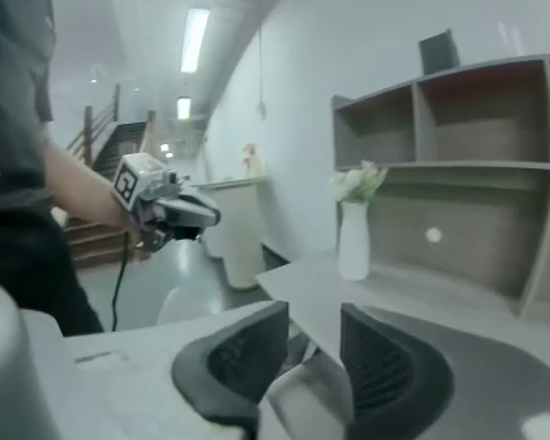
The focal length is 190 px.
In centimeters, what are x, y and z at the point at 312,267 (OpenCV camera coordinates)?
(12.9, 17.1, 67.6)

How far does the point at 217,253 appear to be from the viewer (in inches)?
77.93

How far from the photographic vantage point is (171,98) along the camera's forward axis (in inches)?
134.88

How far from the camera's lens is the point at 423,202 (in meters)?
0.506

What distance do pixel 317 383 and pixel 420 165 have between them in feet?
2.430

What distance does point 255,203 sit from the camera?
1.367 metres

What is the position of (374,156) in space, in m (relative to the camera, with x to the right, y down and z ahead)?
(0.362, -0.237, 0.624)

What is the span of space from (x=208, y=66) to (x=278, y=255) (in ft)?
10.445

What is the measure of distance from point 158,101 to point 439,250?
4837 mm

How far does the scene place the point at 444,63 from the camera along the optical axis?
0.870 feet

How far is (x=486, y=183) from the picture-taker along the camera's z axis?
0.311 m

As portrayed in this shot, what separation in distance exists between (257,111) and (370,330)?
74.35 inches

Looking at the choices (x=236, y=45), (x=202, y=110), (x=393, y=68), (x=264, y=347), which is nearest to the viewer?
(x=264, y=347)

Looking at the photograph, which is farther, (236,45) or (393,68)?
(236,45)

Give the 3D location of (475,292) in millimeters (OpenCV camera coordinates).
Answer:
(516, 210, 328)

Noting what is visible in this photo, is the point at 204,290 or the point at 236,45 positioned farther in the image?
the point at 236,45

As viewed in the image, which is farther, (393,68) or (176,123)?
(176,123)

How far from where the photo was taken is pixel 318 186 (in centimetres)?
104.5

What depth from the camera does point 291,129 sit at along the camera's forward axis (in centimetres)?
118.2

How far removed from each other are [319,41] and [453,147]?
0.911 metres

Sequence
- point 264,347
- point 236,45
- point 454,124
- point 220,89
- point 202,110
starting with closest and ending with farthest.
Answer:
point 264,347
point 454,124
point 236,45
point 220,89
point 202,110

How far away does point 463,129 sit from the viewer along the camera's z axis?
332mm

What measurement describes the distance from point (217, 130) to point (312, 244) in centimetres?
294.9
